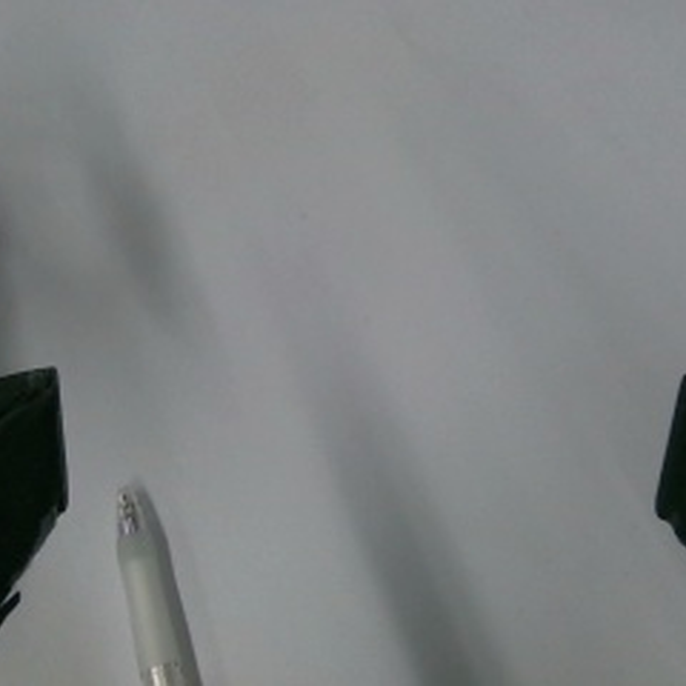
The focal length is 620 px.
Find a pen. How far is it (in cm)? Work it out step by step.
Position in the image: (152, 587)
Endpoints: (126, 592), (176, 581)
Size in the image = sqrt((176 - 126)^2 + (592 - 581)^2) = 51 px
True size: about 1.6 cm
Distance from the camera = focal length * true size / size in the image = 620 * 1.6 / 51 = 19.5 cm
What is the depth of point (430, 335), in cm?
21.5
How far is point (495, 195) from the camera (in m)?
0.235
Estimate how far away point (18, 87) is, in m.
0.297
